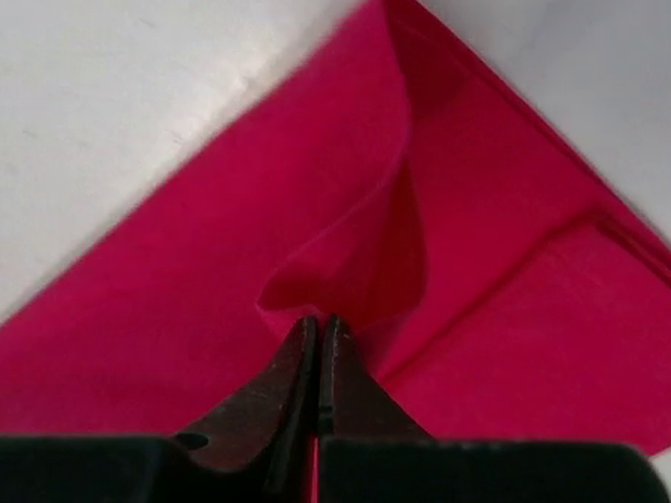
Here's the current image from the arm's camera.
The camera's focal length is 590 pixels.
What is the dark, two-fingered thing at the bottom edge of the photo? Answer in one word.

Gripper

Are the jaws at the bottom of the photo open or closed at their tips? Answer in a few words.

Closed or nearly closed

Need to know the nearer one: the surface at (66, 46) or the surface at (3, 250). Tell me briefly.

That would be the surface at (66, 46).

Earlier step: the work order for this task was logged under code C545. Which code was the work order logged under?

The work order was logged under code C545.

Which one's further back, the spot at (377, 250) or the surface at (151, 326)? Tell me briefly.

The surface at (151, 326) is deeper.

I'd like to know the distance between the surface at (195, 189) and the surface at (66, 46). Tell me briefly.

About 65 millimeters apart.

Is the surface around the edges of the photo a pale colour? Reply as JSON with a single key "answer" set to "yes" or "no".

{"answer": "yes"}

